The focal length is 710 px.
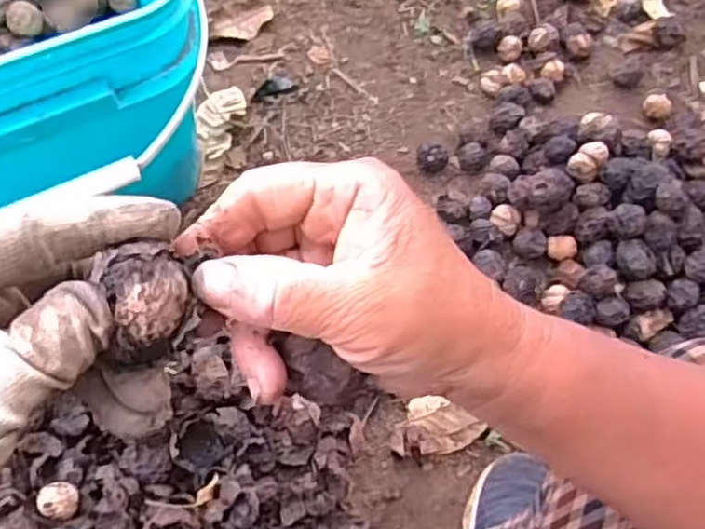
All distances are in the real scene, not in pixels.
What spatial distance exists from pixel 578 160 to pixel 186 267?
693 mm

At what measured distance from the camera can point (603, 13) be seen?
3.648 feet

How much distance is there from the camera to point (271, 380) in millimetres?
249

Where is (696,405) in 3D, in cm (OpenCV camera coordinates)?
(12.8, 5.3, 26.6)

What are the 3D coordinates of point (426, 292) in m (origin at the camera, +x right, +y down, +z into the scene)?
(0.024, 0.009, 0.235)

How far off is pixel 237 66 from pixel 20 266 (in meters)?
0.774

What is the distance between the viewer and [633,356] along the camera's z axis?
0.269 meters

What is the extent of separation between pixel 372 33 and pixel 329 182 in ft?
2.720

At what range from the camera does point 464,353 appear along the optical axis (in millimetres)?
242

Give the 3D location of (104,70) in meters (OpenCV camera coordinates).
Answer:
(-0.188, -0.147, 0.541)

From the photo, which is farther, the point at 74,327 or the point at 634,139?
the point at 634,139

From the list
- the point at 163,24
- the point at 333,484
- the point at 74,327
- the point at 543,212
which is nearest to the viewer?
the point at 74,327

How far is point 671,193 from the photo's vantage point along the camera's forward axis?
810 millimetres

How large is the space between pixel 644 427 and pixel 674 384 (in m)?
0.023

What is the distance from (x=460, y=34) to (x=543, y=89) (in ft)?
0.492

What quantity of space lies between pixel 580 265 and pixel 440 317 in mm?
639

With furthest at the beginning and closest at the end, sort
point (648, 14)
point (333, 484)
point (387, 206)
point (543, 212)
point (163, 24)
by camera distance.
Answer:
point (648, 14)
point (543, 212)
point (333, 484)
point (163, 24)
point (387, 206)

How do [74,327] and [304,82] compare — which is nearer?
[74,327]

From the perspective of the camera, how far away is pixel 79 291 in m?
0.226

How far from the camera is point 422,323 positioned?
0.233 metres

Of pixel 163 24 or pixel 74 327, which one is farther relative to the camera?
pixel 163 24

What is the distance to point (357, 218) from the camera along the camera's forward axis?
25.1cm

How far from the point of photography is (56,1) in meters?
0.754
